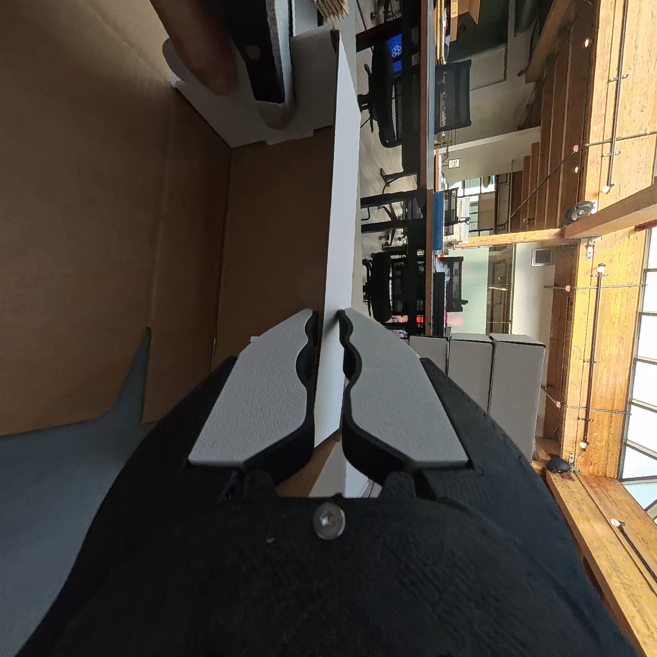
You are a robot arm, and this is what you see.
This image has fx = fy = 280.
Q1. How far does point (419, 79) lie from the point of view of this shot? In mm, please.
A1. Roughly 1567 mm.

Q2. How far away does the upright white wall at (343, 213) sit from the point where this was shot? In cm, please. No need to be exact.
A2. Roughly 15 cm.

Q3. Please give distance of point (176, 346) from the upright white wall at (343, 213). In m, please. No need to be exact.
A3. Roughly 0.13 m.

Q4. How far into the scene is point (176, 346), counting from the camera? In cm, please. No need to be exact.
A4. Roughly 17 cm.

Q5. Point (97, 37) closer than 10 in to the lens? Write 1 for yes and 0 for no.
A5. 1

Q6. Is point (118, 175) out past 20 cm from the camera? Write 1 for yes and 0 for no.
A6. 0

